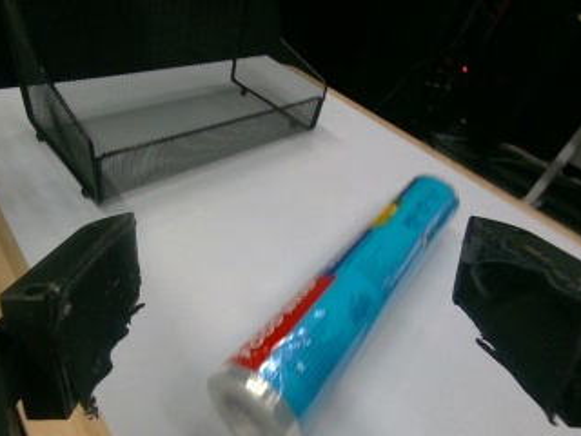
pixel (x=8, y=200) distance from lens ... 334 mm
roll (x, y) ... (x=354, y=280)
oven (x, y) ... Not in view
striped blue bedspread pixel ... Striped blue bedspread not visible
